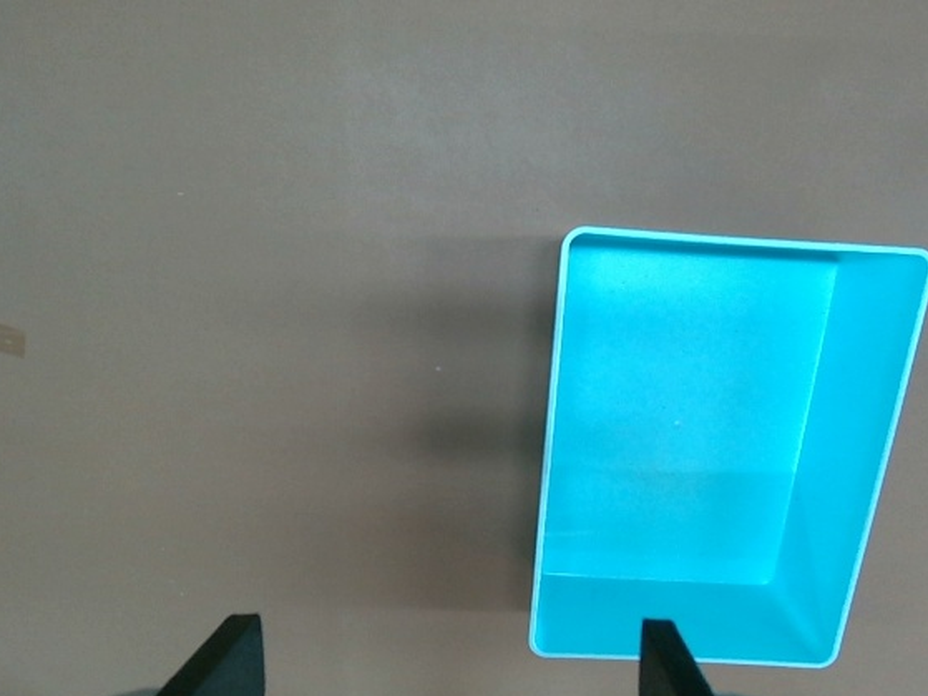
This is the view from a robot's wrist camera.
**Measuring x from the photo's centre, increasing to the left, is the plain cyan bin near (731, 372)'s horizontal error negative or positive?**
Negative.

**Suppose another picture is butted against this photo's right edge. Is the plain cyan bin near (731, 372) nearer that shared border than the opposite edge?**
Yes.

